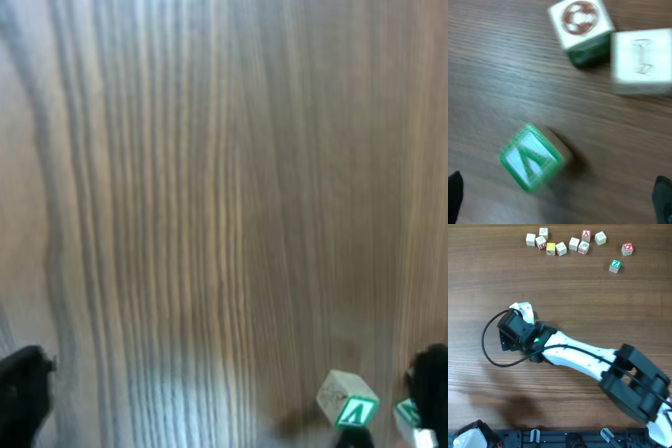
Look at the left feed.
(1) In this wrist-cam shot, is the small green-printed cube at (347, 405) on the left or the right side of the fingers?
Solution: right
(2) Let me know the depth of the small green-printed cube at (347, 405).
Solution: about 29.4 cm
